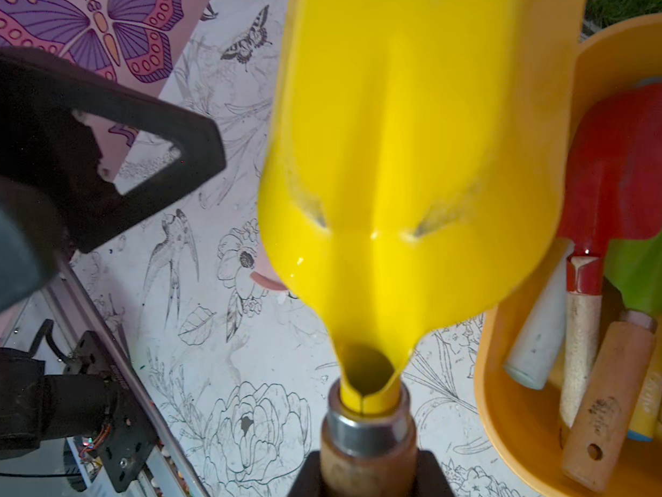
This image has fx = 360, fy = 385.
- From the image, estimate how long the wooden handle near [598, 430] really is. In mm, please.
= 79
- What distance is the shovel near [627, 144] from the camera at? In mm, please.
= 201
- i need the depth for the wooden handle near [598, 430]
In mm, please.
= 175
